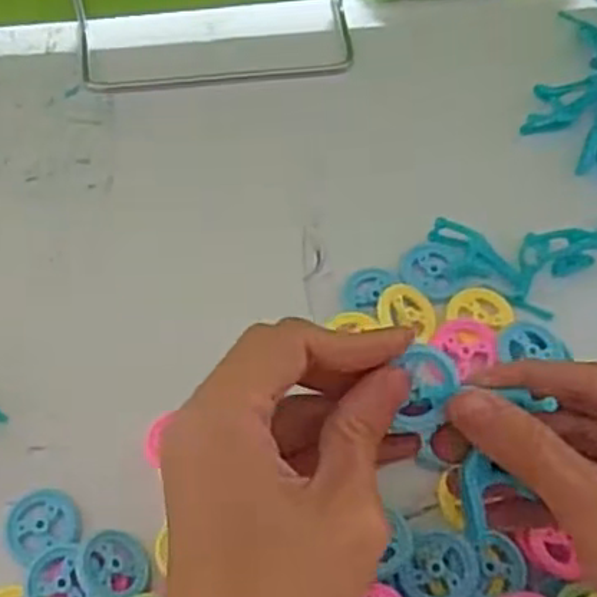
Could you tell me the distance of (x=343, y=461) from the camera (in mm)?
263

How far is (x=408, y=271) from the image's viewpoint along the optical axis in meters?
0.401

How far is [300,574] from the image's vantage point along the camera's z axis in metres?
0.241

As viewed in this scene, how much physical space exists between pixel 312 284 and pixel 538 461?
6.01 inches

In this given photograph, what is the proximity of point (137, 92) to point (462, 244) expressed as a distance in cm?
19.5

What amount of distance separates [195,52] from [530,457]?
29.9cm

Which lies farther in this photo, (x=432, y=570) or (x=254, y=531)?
(x=432, y=570)

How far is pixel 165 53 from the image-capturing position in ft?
1.514

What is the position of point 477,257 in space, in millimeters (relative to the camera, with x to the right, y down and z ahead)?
(83, -19, 402)

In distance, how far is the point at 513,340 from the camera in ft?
1.239

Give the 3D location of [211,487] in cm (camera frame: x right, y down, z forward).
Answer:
(-2.5, 5.4, 24.4)

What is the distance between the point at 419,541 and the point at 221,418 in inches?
4.85

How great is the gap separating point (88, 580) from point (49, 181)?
0.200 meters

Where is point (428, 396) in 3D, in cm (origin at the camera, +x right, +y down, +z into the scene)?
(4.3, 3.2, 28.9)

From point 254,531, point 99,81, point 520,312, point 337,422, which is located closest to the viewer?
point 254,531

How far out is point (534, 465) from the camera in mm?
276

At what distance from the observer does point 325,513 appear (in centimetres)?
24.7

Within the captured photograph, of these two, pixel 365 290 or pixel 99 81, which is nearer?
pixel 365 290

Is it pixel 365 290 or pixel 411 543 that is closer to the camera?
pixel 411 543

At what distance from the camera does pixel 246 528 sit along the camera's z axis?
0.794 feet

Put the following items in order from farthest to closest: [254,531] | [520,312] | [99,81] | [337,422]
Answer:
[99,81] > [520,312] > [337,422] > [254,531]

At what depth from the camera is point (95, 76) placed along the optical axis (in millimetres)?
449
